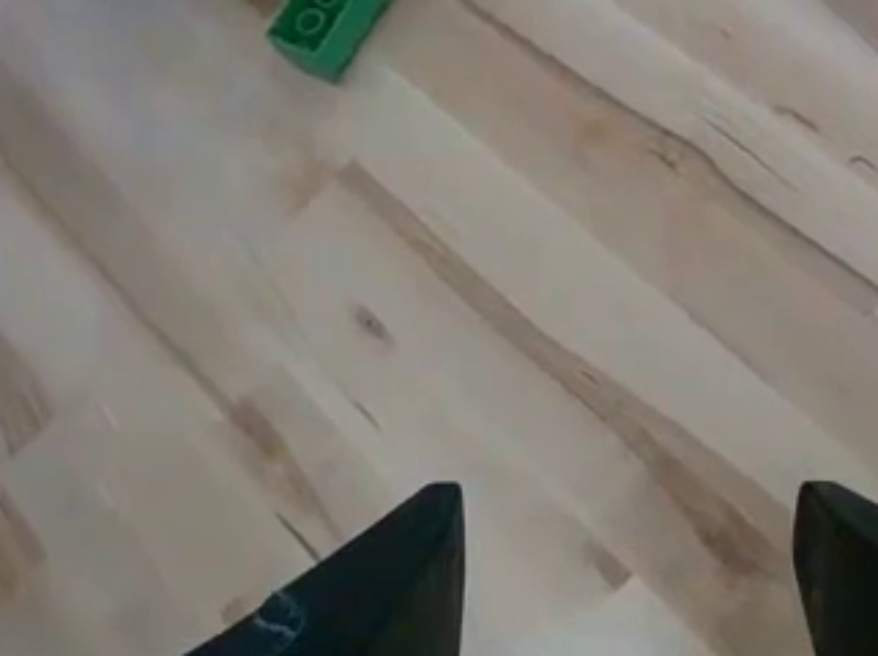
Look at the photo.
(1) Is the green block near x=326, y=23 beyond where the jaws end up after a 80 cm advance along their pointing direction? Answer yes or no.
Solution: no
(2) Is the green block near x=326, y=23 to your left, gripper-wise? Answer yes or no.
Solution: yes
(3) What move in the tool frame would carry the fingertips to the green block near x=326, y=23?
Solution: left by 12.2 cm, up by 6.4 cm, forward by 34.3 cm
